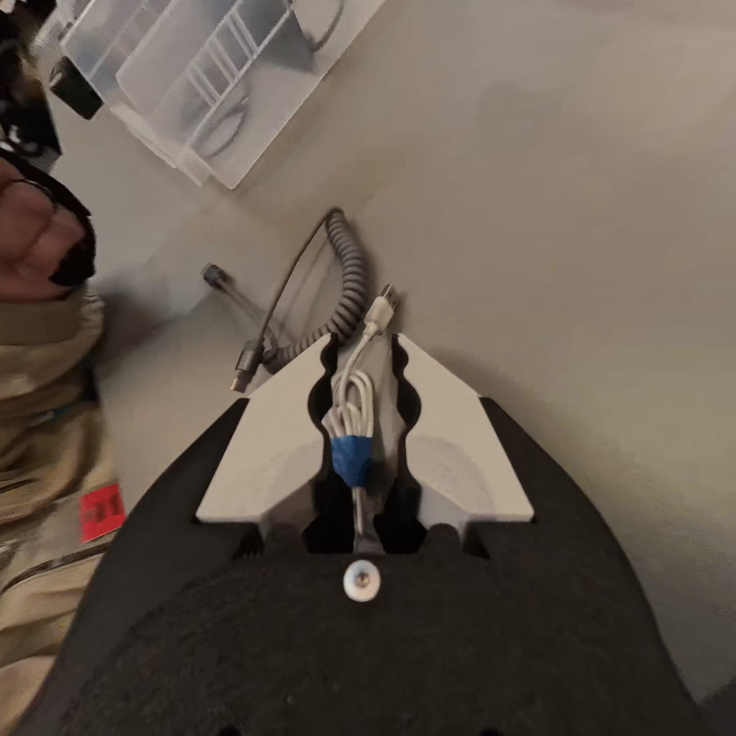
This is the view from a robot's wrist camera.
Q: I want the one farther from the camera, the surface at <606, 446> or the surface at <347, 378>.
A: The surface at <347, 378>
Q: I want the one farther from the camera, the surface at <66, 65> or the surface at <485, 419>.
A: The surface at <66, 65>
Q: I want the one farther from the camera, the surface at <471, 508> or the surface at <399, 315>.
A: The surface at <399, 315>
